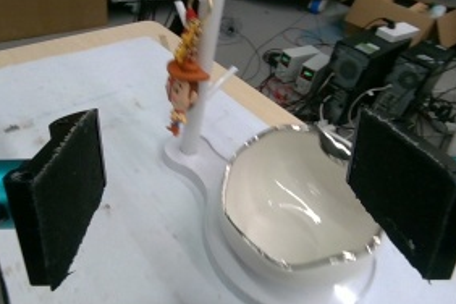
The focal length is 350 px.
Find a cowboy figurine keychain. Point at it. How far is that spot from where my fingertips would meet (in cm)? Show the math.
Where the fingertips would meet: pixel (226, 170), depth ≈ 11.2 cm
Cowboy figurine keychain: pixel (185, 73), depth ≈ 30.9 cm
Ahead = object depth − fingertip depth = 30.9 − 11.2 = 19.7 cm
Right of the fingertips ≈ -2.1 cm
Down from the fingertips ≈ -7.4 cm
Straight-line distance = √(ahead² + right² + down²) = √(19.7² + (-2.1)² + (-7.4)²) = 21.1 cm
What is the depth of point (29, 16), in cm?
177.0
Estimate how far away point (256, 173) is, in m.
0.33
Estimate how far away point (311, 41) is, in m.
2.35
